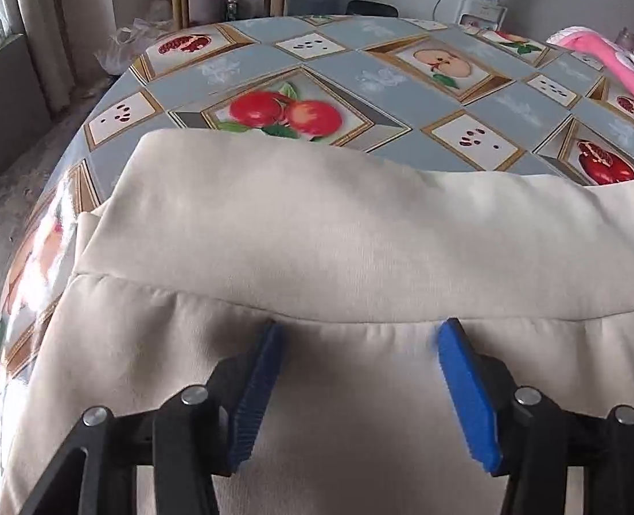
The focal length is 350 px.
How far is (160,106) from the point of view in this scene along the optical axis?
24.9cm

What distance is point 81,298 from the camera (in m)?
0.118

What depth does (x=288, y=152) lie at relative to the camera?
15.8 centimetres

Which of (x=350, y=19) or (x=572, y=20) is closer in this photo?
(x=350, y=19)

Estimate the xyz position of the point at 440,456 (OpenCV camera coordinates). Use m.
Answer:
(0.037, 0.064, 0.094)

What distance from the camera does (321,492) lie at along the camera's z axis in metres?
0.089

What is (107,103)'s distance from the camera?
26.5cm

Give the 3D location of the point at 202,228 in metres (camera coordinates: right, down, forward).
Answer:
(-0.048, -0.012, 0.140)

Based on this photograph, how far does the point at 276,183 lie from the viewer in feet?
0.488

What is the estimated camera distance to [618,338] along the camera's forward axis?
10.9cm

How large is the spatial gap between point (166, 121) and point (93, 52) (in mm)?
1430

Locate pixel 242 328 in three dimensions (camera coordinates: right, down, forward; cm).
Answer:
(-2.6, 2.4, 11.7)

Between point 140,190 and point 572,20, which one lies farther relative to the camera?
point 572,20

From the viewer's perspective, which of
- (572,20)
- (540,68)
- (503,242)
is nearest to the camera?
(503,242)

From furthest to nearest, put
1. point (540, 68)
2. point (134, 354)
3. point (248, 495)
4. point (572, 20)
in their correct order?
point (572, 20)
point (540, 68)
point (134, 354)
point (248, 495)

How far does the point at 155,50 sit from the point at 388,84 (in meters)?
0.270

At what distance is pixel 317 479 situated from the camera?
3.60 inches

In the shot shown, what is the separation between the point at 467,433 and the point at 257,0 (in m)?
1.844

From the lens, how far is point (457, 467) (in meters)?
0.092

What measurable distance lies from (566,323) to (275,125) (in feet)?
0.701

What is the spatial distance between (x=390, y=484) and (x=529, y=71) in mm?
464

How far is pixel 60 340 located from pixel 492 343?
0.530 ft
